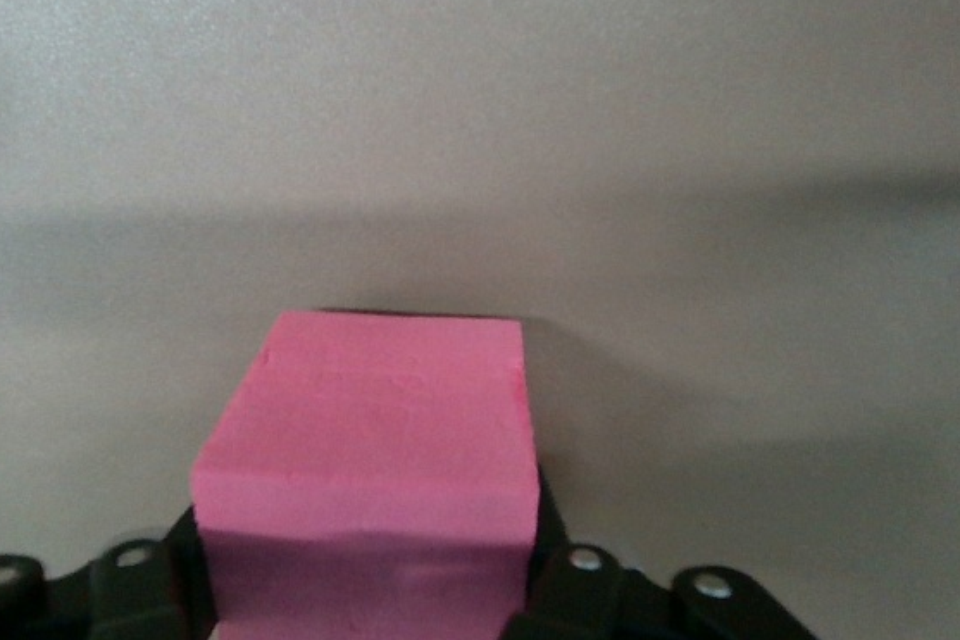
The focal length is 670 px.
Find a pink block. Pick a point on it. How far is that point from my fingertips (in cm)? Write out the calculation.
Where the fingertips would meet: pixel (382, 515), depth ≈ 16.4 cm
Pink block: pixel (367, 466), depth ≈ 11.2 cm
Forward = object depth − fingertip depth = 11.2 − 16.4 = -5.2 cm
Right of the fingertips ≈ 0.1 cm
Down from the fingertips ≈ -2.8 cm
Straight-line distance = √(forward² + right² + down²) = √((-5.2)² + 0.1² + (-2.8)²) = 5.9 cm
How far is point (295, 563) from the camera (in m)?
0.12
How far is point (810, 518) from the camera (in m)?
0.17
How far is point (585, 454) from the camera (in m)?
0.18
